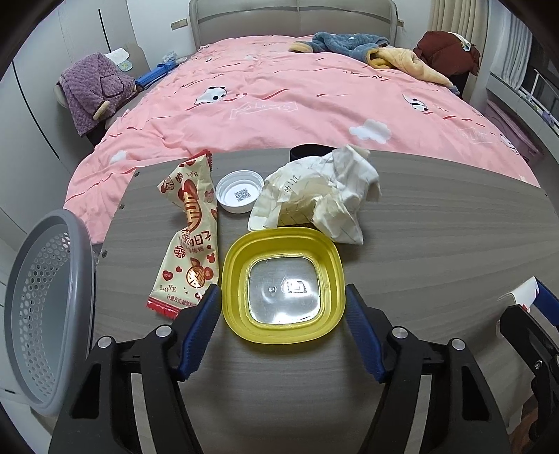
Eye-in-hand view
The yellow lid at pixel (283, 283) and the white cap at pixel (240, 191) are 3.6 inches apart.
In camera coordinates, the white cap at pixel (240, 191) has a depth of 7.2 inches.
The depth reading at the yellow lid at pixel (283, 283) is 5.2 inches.
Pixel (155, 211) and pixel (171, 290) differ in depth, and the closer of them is pixel (171, 290).
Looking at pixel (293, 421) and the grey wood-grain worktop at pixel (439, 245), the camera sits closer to pixel (293, 421).
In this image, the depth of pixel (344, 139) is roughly 13.6 inches.
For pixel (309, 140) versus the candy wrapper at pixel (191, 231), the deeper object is pixel (309, 140).
